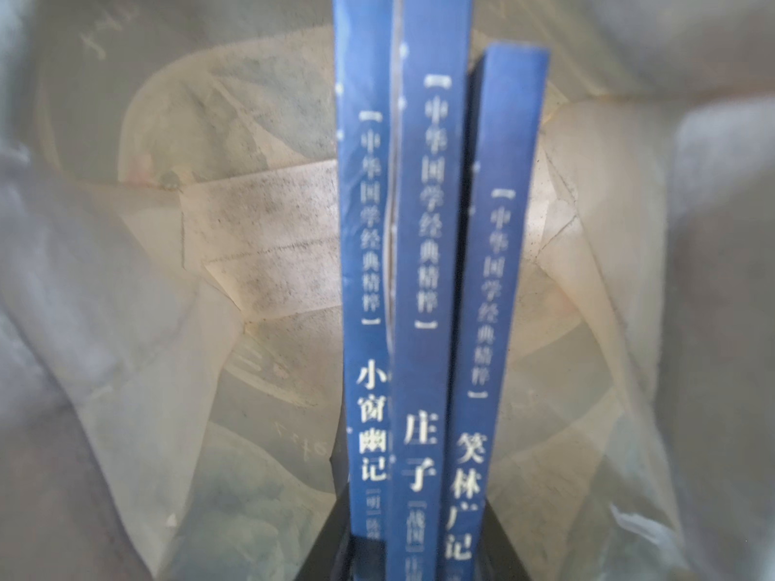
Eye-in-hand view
**Question:** From the camera's view, which way should the blue book seen at [492, 281] not be slid if it is meant to get closer to the navy book seen at [357, 83] sideways: right or left?
**Answer:** Right

**Question:** If fog creeps into the image from the bottom edge, which of the blue book seen at [492, 281] or the navy book seen at [357, 83] is swallowed first?
**Answer:** The blue book

